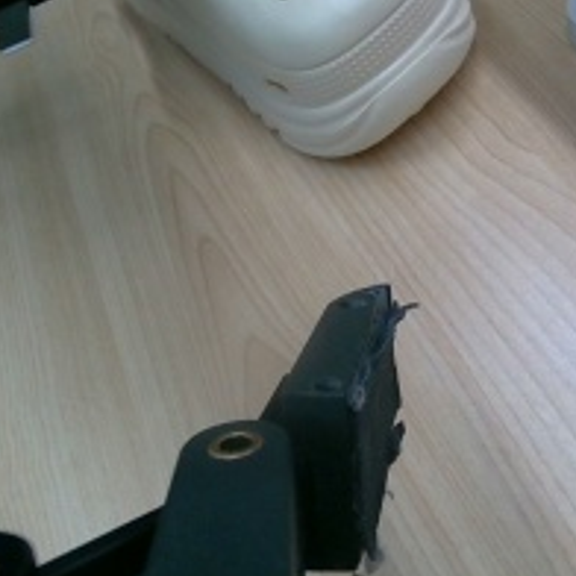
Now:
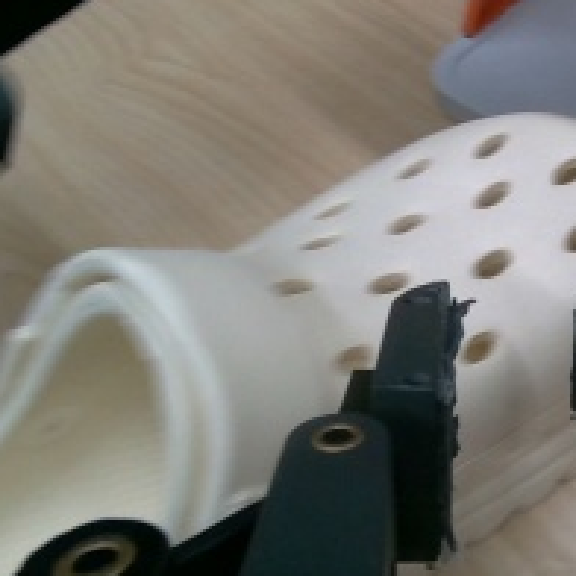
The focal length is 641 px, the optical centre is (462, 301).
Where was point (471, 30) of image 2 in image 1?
out of view
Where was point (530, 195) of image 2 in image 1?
moved
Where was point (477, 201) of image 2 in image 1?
moved
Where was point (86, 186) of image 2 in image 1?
hidden
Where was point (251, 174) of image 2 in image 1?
hidden
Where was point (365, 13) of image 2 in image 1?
out of view
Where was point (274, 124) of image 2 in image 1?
hidden
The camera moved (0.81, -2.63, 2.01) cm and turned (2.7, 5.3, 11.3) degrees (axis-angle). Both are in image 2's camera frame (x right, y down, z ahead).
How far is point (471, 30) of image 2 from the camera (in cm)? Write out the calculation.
Match in image 1: out of view, so can't triangulate
Estimated depth ≈ 27.4 cm
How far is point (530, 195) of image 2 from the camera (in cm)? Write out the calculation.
Match in image 1: it moved, so can't triangulate
Estimated depth ≈ 15.6 cm
